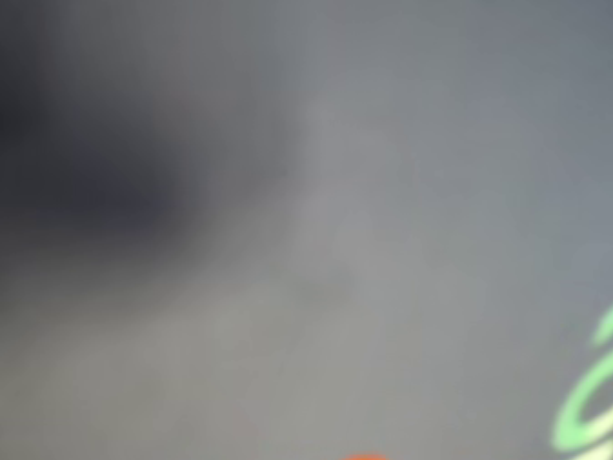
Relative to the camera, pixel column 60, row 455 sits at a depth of 13.6 centimeters.
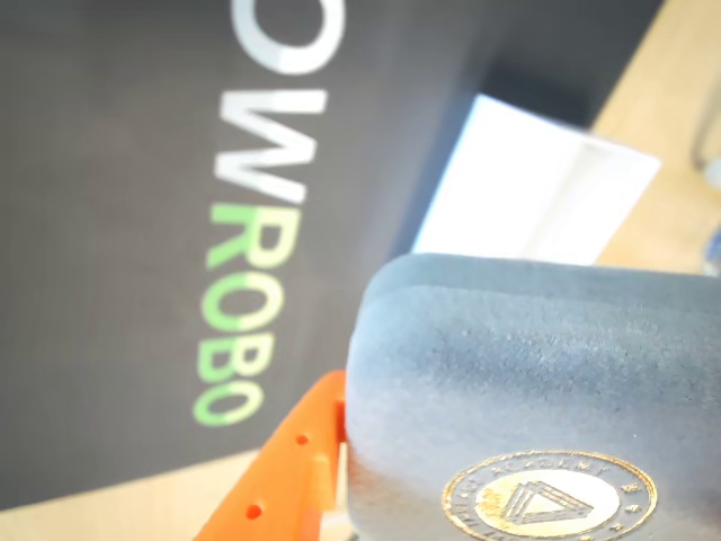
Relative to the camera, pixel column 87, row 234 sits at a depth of 23.1 centimeters.
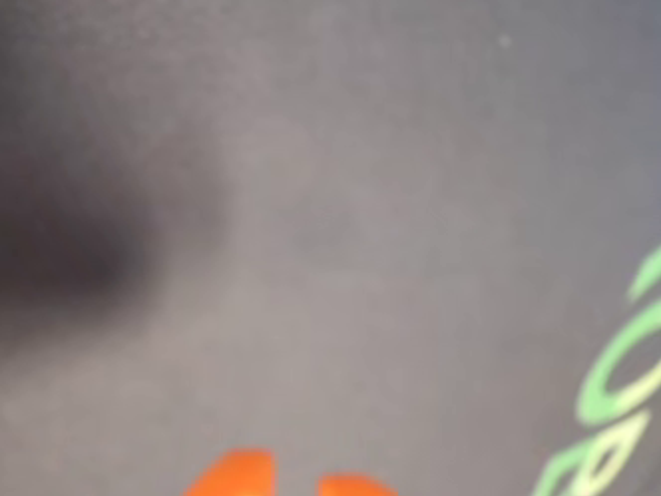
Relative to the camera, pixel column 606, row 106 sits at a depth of 21.9 centimeters.
